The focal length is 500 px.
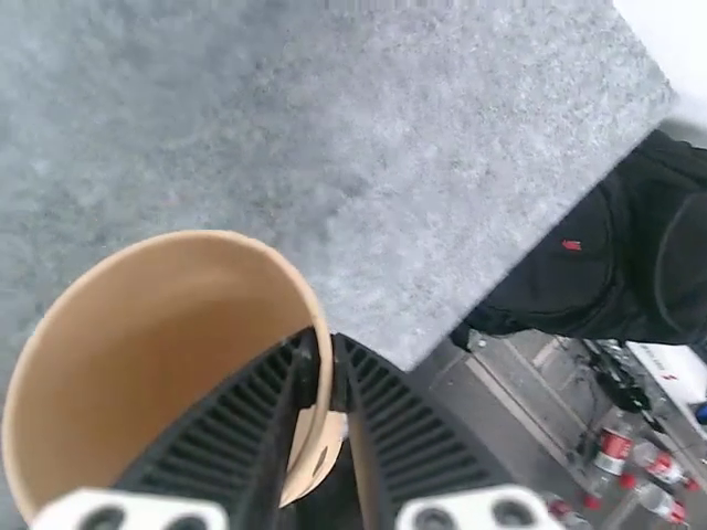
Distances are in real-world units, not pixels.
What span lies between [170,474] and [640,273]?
2.275 feet

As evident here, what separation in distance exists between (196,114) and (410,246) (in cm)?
13.5

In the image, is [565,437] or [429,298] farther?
[565,437]

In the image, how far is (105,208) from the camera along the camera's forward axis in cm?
25.2

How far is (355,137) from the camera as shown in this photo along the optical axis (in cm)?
27.3

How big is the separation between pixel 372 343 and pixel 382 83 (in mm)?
146

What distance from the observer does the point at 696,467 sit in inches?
50.63

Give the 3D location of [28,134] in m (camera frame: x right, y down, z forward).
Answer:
(-0.153, -0.060, 0.240)

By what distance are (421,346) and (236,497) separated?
227 millimetres

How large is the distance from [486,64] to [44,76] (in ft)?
0.745

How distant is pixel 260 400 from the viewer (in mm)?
102

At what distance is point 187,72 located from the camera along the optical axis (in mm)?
251

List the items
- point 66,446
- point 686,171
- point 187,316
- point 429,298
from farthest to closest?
point 686,171 > point 429,298 > point 187,316 > point 66,446

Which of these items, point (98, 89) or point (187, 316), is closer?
point (187, 316)

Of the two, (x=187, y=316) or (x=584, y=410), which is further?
(x=584, y=410)

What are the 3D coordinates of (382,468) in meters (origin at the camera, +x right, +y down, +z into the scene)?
(0.006, 0.036, 0.086)

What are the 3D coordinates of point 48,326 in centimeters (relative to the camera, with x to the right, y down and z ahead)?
(-8.1, 1.8, 13.5)

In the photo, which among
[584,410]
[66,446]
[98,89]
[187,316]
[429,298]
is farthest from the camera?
[584,410]

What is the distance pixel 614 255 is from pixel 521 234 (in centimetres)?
45.5

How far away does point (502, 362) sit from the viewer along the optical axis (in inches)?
47.40

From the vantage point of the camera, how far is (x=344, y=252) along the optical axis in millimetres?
280

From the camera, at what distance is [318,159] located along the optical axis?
10.65 inches

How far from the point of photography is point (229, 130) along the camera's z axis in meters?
0.259
